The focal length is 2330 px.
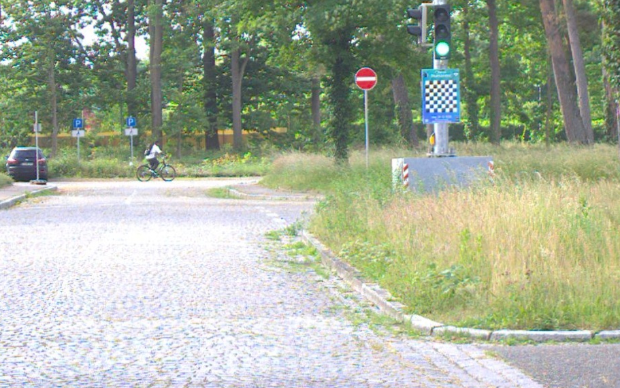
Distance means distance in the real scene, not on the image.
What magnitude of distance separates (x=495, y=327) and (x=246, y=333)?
2059mm

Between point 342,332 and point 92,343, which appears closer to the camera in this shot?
point 92,343

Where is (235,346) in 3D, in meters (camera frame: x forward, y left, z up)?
(16.54, 0.53, -1.08)

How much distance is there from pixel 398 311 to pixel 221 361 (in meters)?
6.25

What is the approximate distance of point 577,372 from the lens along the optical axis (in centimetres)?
1532

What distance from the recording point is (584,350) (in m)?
17.0

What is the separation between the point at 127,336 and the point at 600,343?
3538mm

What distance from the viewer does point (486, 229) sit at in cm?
2096

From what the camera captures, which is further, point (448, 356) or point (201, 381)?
point (448, 356)

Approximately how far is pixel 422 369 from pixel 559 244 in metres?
6.23

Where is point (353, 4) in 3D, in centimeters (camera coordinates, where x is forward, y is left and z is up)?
(6432, -120, 518)

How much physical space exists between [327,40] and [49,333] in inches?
2021

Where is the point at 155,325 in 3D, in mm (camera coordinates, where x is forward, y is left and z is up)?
(18383, 1216, -1031)

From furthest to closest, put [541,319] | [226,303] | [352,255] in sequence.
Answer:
[352,255]
[226,303]
[541,319]

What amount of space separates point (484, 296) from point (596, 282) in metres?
1.39

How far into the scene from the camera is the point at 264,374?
47.9 ft

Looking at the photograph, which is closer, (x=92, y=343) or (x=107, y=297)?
(x=92, y=343)

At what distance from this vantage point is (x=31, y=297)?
21.8 meters

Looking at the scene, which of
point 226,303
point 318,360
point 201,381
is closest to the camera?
point 201,381

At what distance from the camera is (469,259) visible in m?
21.0

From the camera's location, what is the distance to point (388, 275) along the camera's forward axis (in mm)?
24574

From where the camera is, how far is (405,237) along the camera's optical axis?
25975 millimetres

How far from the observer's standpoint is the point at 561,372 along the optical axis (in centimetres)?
1540
